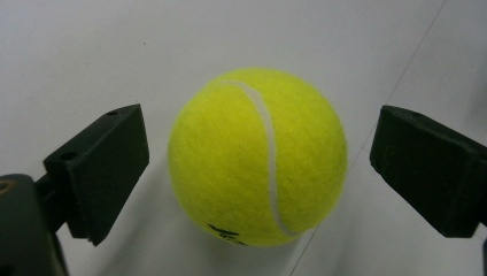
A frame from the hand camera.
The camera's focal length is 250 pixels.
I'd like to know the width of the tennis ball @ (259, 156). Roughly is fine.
Around 6 centimetres, I'd say.
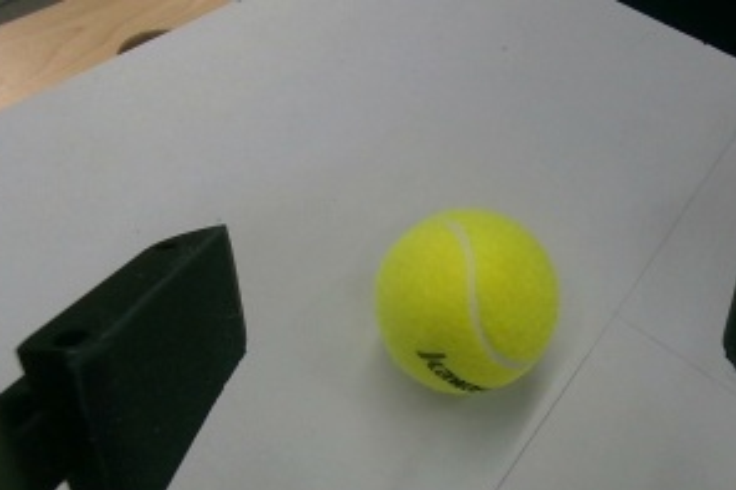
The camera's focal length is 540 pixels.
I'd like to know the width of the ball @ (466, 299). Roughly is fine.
Around 6 centimetres, I'd say.
